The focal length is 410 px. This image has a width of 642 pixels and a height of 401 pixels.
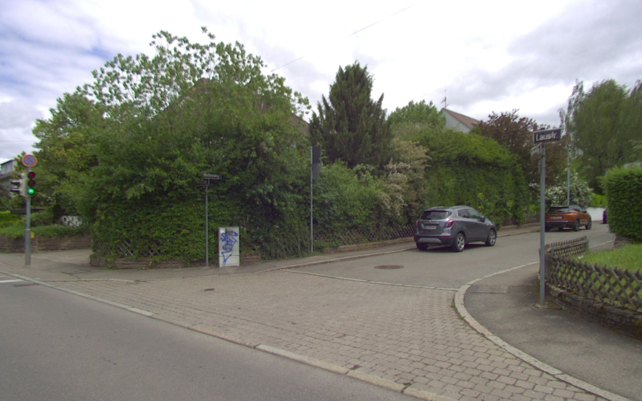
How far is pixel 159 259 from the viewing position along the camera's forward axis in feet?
40.1

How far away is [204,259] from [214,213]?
138 cm

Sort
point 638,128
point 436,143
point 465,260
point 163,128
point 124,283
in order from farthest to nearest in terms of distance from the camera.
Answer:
point 638,128, point 436,143, point 465,260, point 163,128, point 124,283

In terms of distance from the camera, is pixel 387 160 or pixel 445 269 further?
pixel 387 160

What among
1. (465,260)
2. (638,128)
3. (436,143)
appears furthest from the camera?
(638,128)

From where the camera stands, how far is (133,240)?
40.5 ft

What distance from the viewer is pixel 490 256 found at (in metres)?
13.8

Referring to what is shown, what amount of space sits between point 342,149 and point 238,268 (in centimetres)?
992

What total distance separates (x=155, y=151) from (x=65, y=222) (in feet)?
53.6

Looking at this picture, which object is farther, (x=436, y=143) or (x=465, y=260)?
(x=436, y=143)

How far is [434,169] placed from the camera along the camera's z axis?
20682mm

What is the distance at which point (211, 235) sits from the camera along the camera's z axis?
12.5 m

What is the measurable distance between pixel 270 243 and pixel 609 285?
9.57m

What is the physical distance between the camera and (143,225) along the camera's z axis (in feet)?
40.1

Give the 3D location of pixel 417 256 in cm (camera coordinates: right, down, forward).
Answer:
(337, 189, 1433)

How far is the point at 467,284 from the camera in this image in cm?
904

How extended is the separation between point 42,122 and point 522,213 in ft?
96.3

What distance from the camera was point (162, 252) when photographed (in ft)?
40.2

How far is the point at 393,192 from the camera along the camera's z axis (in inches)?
688

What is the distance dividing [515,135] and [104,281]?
84.6 feet

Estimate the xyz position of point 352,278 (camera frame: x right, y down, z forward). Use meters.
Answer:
(0.80, 1.92, 10.44)

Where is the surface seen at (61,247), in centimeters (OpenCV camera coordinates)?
(-1357, 237, 2152)

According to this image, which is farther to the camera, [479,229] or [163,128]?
[479,229]
